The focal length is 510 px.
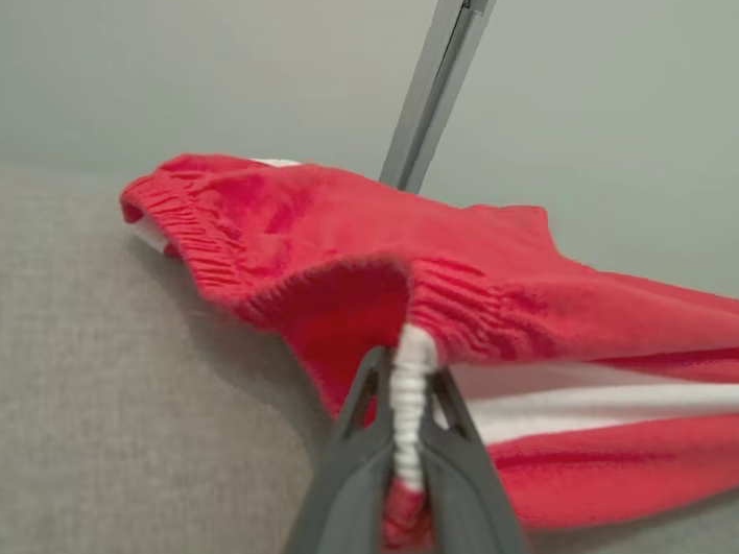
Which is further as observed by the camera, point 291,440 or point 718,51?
point 718,51

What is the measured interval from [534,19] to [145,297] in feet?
1.689

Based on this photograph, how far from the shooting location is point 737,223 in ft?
2.913

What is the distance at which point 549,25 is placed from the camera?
1.809 ft

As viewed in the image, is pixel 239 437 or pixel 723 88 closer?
pixel 239 437

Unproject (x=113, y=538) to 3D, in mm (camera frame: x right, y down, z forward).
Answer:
(-61, 63, 125)

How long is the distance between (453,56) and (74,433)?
0.510m

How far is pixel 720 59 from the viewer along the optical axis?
64.7 centimetres

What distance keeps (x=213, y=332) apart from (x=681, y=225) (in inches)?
34.55

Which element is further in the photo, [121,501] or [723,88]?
[723,88]

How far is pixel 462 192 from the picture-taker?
65.5 cm

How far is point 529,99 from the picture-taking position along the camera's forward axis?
1.973 feet

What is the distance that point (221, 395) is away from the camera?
17.0 cm

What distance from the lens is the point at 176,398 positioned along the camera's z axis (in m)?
0.165

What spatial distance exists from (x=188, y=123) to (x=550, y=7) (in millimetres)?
392

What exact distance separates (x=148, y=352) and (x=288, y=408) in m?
0.052

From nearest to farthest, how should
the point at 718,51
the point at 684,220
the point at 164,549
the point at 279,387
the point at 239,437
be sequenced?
the point at 164,549 → the point at 239,437 → the point at 279,387 → the point at 718,51 → the point at 684,220

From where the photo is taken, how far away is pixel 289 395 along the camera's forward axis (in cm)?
17.7

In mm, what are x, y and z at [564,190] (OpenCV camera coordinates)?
(272, -121, 705)

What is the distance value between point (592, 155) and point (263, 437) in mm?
660

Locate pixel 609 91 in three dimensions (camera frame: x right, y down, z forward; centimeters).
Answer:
(30.0, -23.3, 62.5)

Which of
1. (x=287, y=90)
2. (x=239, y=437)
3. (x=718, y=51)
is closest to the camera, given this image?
(x=239, y=437)

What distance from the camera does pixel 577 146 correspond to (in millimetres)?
664
